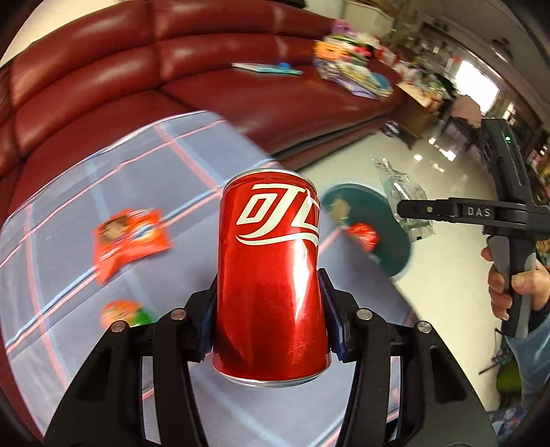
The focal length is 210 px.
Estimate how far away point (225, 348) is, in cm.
7.4
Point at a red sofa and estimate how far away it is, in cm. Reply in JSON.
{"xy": [138, 69], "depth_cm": 56.5}
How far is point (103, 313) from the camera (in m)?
0.15
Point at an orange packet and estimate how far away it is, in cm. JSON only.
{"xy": [132, 237], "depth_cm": 20.0}
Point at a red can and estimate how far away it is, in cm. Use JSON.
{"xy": [270, 275], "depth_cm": 8.3}
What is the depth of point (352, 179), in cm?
114.0
